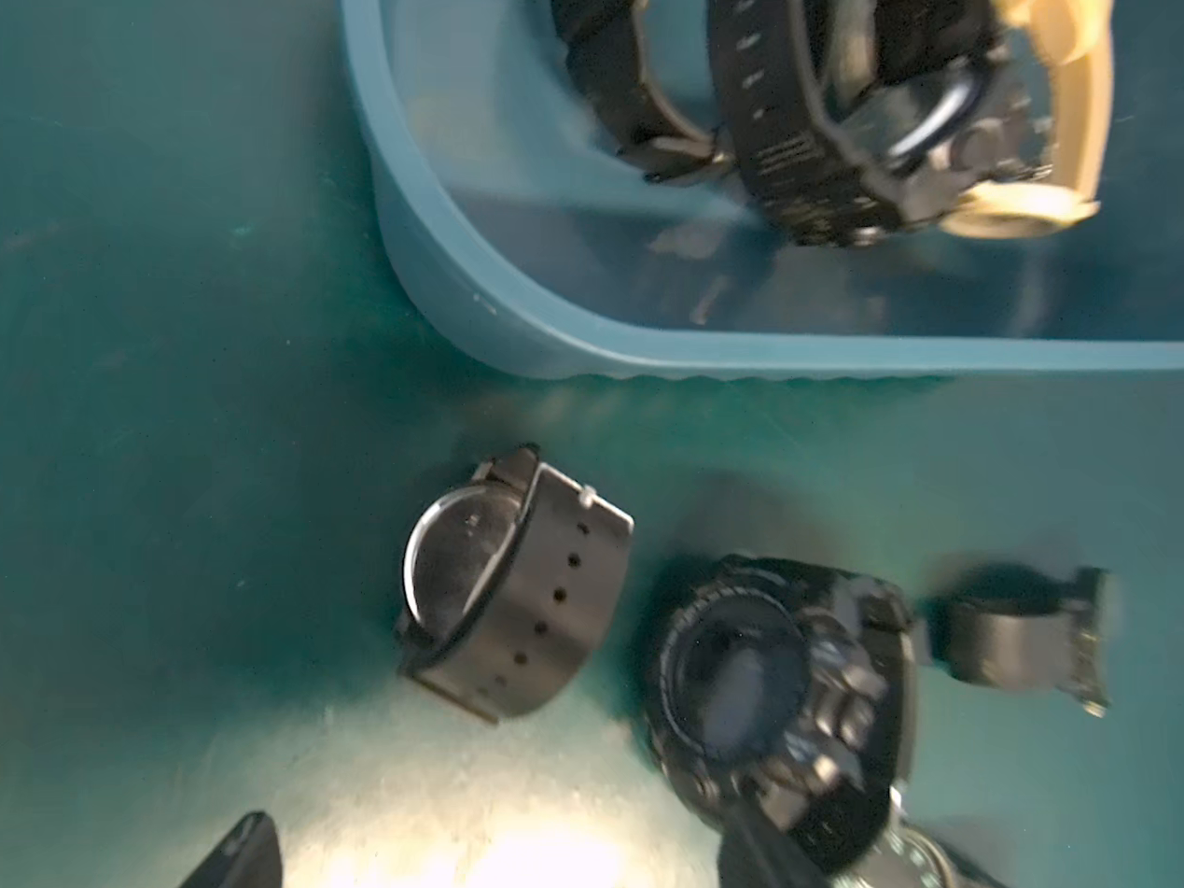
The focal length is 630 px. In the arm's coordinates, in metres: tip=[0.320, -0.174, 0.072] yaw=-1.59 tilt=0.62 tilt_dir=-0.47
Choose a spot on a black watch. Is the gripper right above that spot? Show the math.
Black watch: pixel (510, 587)
Where the gripper would land: (430, 687)
Gap right in the image ≈ 0.004 m
Gap up in the image ≈ 0.028 m
Image right, in the arm's axes = (cos(yaw), sin(yaw)) = (cos(-1.59), sin(-1.59)) = (-0.019, -1.000)
Image up, in the arm's axes = (-sin(yaw), cos(yaw)) = (1.000, -0.019)
Move = gap right × image right + gap up × image up = 0.004 × (-0.019, -1.000) + 0.028 × (1.000, -0.019) = (0.028, -0.005) m
New position = tip + move = (0.320, -0.174) + (0.028, -0.005) = (0.348, -0.179) m
Distance to move = √(0.028² + (-0.005)²) = 0.028 m
Lined up (within 0.02 m)? 0.028 ≥ 0.02, so no
